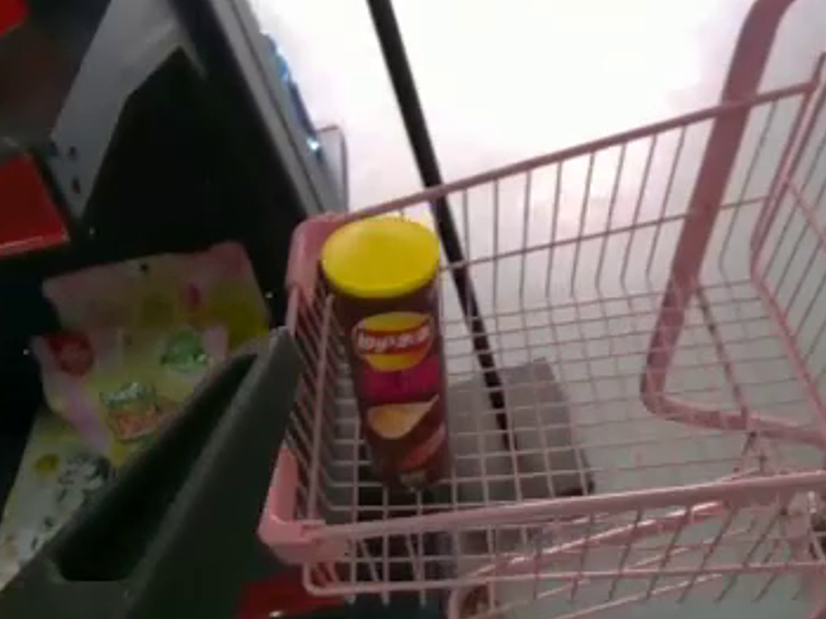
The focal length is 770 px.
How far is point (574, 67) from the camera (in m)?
2.231
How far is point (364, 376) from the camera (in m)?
0.497
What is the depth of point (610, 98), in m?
2.136
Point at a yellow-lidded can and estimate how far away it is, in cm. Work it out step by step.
Pixel: (378, 263)
Endpoints: (350, 355), (442, 350)
Size in the image = sqrt((442 - 350)^2 + (355 - 350)^2) = 92 px
Real size ≈ 5.7 cm
Distance = focal length * real size / size in the image = 770 * 5.7 / 92 = 47.7 cm
